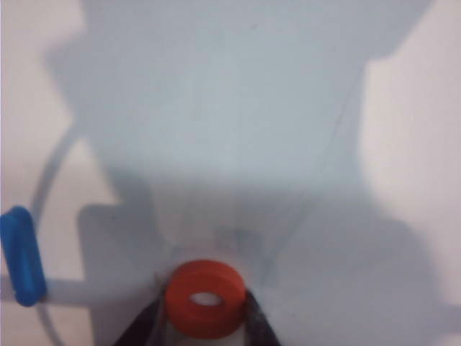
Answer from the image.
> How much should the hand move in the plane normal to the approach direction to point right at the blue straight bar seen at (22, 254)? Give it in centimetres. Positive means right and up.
[-5.3, +1.1]
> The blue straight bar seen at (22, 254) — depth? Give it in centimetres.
9.5
